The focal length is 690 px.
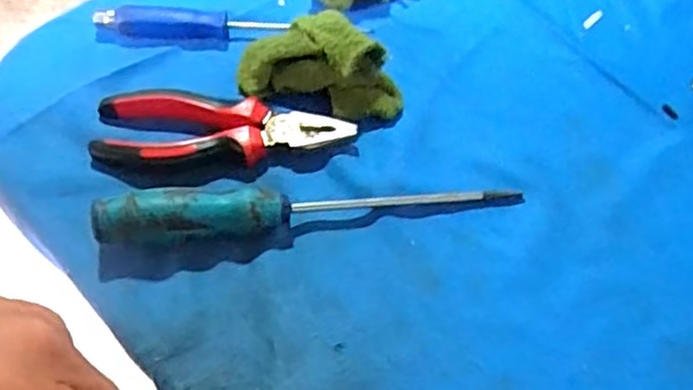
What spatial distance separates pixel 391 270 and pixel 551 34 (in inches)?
9.18

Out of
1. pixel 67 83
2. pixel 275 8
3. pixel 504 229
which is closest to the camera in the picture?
pixel 504 229

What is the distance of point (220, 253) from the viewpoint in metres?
0.39

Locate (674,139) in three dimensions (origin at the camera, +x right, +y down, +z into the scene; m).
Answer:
(0.221, -0.038, 0.463)

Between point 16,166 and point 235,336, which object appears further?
point 16,166

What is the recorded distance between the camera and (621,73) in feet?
1.62

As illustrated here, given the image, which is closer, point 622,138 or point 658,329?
point 658,329

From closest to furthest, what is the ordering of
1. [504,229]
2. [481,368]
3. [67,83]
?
[481,368], [504,229], [67,83]

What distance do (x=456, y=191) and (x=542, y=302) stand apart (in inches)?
3.32

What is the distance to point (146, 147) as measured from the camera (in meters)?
0.41

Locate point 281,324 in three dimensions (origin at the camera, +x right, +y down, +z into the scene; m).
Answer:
(-0.035, 0.070, 0.373)

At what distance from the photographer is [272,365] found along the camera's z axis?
359 millimetres

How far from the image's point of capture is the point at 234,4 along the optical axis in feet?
1.64

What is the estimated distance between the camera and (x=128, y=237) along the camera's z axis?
380mm

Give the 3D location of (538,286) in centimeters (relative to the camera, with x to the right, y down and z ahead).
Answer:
(11.1, 5.2, 39.6)

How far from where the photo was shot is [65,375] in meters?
0.22

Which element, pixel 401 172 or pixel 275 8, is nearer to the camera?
pixel 401 172

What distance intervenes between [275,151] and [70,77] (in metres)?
0.16

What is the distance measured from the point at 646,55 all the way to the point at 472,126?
153 millimetres

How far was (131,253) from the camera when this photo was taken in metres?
0.38

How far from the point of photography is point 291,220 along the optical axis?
404mm

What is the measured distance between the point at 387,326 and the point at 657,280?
163 mm

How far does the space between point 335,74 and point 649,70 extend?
0.23 m
